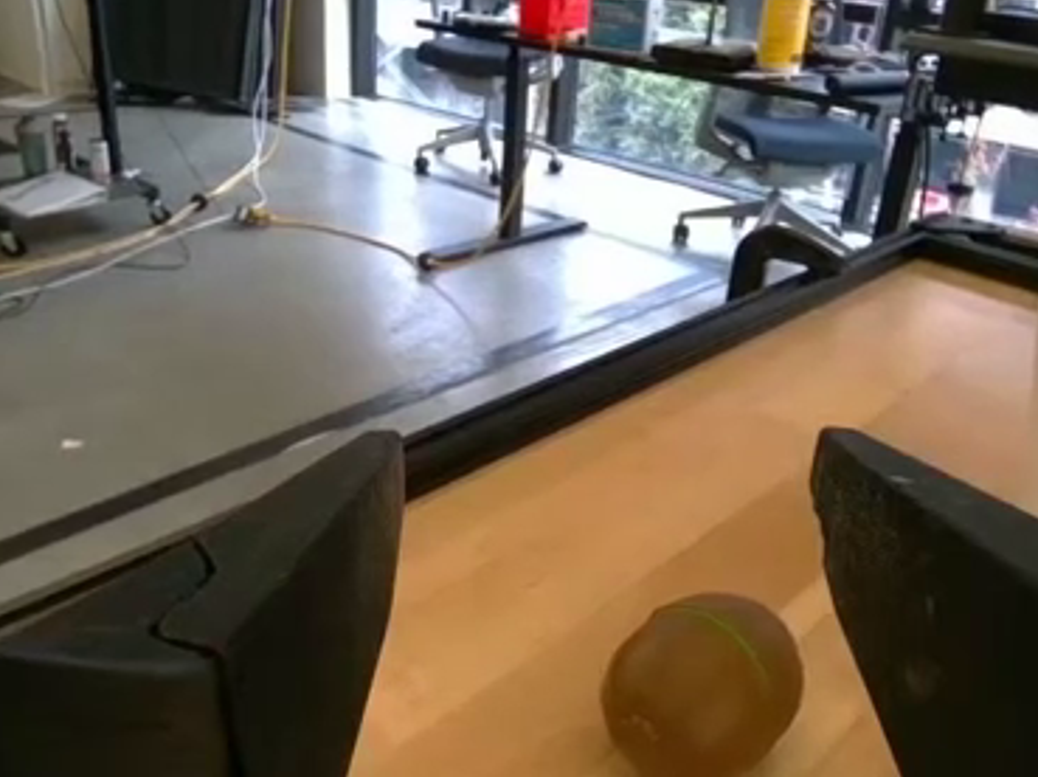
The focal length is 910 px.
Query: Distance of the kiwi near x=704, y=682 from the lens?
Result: approximately 26.1cm
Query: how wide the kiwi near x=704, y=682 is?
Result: approximately 6.3cm
